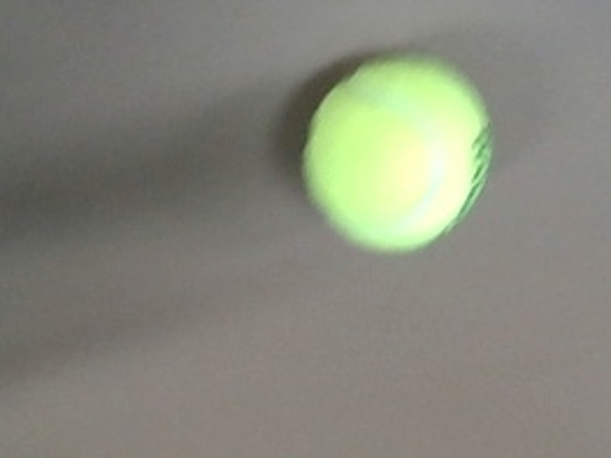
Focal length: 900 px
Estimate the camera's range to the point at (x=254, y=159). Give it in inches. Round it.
14 inches.
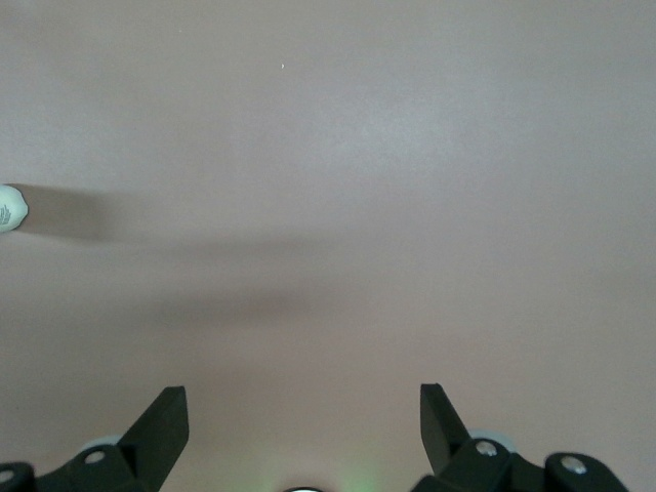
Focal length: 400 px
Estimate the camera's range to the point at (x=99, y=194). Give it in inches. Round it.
24 inches.
